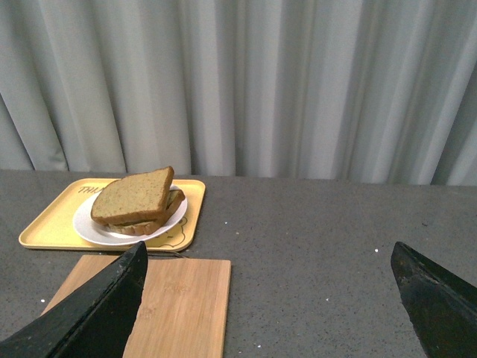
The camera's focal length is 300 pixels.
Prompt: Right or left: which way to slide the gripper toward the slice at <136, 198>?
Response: left

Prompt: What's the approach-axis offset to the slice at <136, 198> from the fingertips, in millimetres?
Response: 351

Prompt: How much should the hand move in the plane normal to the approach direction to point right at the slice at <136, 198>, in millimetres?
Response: left: 184 and down: 208

